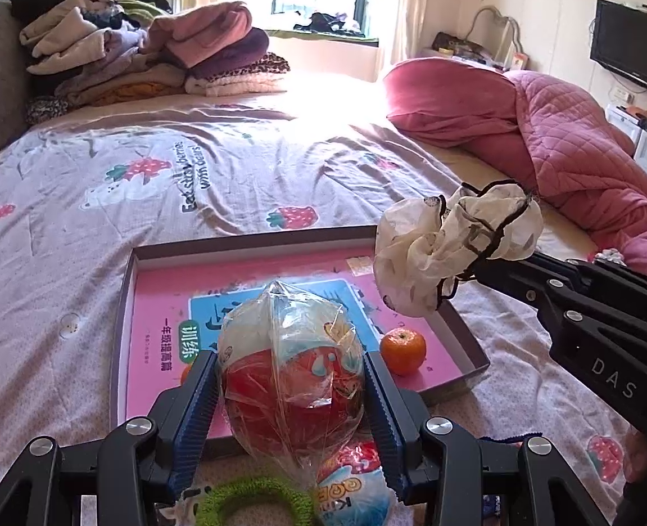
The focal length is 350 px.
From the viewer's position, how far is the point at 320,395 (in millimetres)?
93

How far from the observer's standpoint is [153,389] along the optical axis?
23.8 centimetres

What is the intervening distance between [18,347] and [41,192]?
345 mm

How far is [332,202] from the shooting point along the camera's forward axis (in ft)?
1.683

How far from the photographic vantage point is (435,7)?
2.459m

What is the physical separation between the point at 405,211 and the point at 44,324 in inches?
13.25

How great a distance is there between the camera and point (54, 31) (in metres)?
0.697

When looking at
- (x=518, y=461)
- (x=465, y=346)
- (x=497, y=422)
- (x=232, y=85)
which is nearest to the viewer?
(x=518, y=461)

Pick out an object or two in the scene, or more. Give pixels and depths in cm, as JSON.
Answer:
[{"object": "pink-lined tray", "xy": [462, 334], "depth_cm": 30.3}]

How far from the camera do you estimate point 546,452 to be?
6.2cm

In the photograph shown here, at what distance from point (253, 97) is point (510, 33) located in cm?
320.6

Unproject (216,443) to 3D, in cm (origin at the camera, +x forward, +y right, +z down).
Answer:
(19.4, -6.7, 11.7)

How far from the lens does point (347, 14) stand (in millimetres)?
2892

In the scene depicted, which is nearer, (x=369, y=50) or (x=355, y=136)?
(x=355, y=136)

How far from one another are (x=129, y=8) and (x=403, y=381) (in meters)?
1.904

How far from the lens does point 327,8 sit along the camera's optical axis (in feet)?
9.254

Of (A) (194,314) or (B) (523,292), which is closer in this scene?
(B) (523,292)

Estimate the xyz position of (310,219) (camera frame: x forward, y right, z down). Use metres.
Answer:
(0.477, -0.018, -0.060)
